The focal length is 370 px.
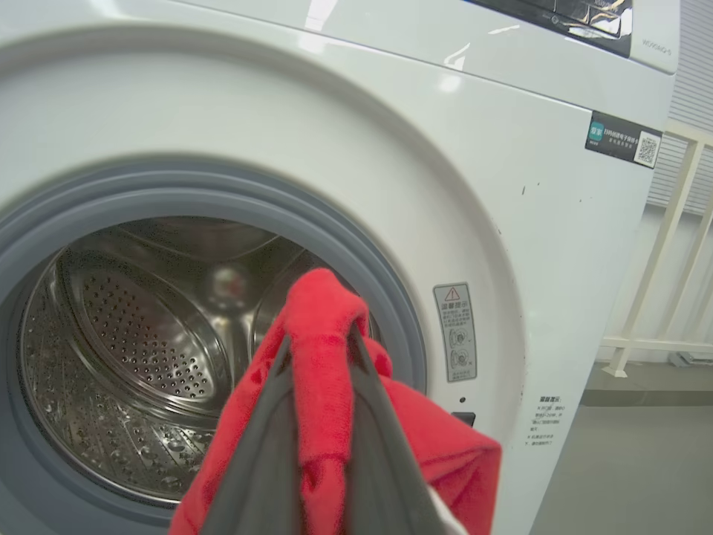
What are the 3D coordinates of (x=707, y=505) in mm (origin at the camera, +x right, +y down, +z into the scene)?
(871, 591, 925)

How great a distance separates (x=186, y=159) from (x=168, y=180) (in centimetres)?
1.5

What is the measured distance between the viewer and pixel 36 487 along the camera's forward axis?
0.760 ft

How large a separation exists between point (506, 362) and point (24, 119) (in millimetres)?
335

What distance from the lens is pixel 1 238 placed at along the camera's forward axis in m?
0.164

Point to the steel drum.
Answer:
[143,357]

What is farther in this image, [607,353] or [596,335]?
[607,353]

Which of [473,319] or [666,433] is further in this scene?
[666,433]

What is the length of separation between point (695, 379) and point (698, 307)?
29.3cm

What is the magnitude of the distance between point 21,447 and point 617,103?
0.482 meters

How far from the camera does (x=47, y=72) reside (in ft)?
0.497

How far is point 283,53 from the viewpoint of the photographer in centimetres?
17.3

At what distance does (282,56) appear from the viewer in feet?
0.572

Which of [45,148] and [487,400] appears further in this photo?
[487,400]

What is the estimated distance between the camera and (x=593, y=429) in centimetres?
118.5

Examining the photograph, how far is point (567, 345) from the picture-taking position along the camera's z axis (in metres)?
0.282

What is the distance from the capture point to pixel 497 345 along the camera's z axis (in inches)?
10.99

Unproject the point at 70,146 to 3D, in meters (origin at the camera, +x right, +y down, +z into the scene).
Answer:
(-0.144, -0.061, 0.164)
